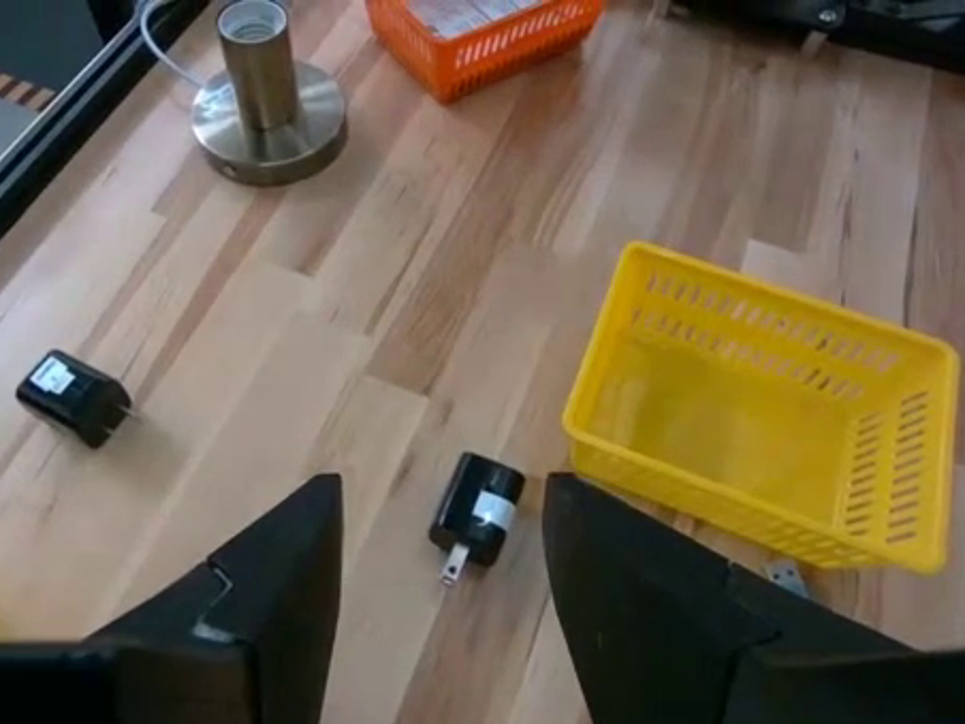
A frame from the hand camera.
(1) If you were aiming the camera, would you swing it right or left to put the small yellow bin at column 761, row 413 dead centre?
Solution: right
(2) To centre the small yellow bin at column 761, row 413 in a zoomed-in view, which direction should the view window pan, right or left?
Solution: right
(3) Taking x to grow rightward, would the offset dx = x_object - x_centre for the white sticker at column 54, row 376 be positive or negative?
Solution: negative
